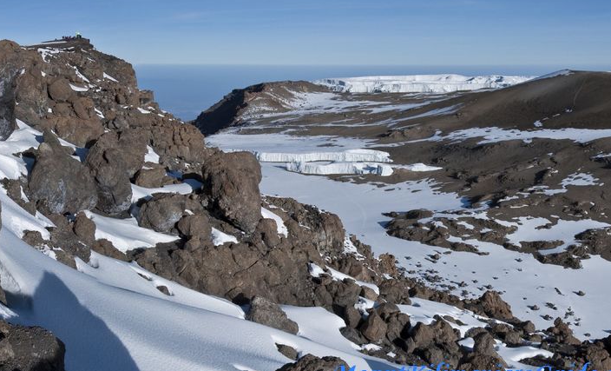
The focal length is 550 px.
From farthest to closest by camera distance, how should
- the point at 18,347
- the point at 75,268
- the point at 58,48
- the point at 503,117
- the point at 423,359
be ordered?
the point at 503,117
the point at 58,48
the point at 423,359
the point at 75,268
the point at 18,347

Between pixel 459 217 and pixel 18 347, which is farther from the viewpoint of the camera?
pixel 459 217

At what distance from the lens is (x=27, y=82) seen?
17809 mm

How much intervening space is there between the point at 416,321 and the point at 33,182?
10.5m

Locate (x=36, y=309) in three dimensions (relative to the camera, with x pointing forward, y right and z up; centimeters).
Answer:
(857, -422, -195)

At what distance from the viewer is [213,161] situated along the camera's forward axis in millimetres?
16687

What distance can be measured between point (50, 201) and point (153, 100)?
16.2 metres

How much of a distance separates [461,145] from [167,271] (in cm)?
4050

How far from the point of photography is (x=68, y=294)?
30.6ft

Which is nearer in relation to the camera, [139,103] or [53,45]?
[139,103]

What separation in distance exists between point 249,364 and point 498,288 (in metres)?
18.3

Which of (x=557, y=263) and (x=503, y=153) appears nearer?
(x=557, y=263)

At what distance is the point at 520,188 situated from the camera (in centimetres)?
3785

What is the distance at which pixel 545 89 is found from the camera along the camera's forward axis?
205 feet

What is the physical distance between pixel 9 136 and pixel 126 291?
25.2ft

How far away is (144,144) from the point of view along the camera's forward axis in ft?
64.9

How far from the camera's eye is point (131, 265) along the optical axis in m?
13.1

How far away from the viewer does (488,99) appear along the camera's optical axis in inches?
2536

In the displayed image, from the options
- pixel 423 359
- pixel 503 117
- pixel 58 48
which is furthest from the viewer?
pixel 503 117

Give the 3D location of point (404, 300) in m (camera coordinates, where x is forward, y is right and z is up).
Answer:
(18.15, 3.24, -3.77)

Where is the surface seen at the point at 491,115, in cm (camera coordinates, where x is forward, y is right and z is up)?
(5910, 2001, 747)

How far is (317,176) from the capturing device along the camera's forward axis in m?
46.6

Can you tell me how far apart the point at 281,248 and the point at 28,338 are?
10104mm
